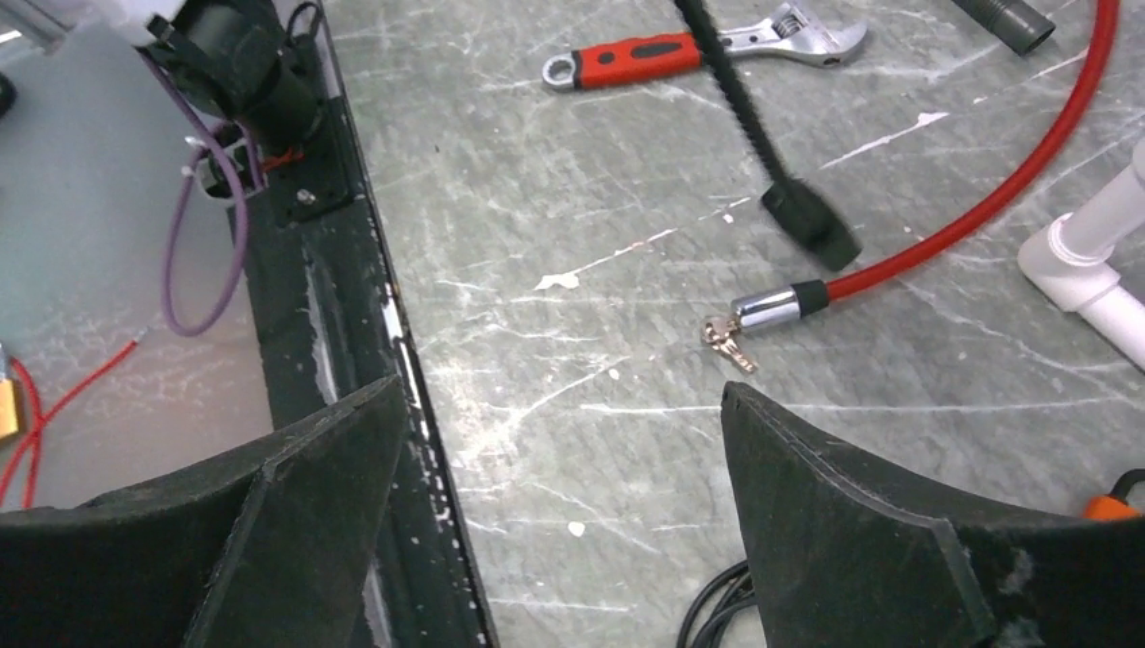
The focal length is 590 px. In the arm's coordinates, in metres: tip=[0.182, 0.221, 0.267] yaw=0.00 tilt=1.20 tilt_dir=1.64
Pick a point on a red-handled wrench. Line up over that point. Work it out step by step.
Red-handled wrench: pixel (793, 37)
Going straight down, the gripper lands at: (648, 472)
Offset right in the picture ≈ 0.125 m
Offset up in the picture ≈ 0.326 m
Picture right, in the arm's axes = (cos(yaw), sin(yaw)) = (cos(0.00), sin(0.00)) = (1.000, 0.000)
Picture up, in the arm's axes = (-sin(yaw), cos(yaw)) = (0.000, 1.000)
Move = offset right × picture right + offset up × picture up = 0.125 × (1.000, 0.000) + 0.326 × (0.000, 1.000) = (0.125, 0.326) m
Target = tip + move = (0.182, 0.221) + (0.125, 0.326) = (0.307, 0.547) m
Length of the move = √(0.125² + 0.326²) = 0.349 m
Lined up before moving (within 0.02 m)? 0.349 ≥ 0.02, so no
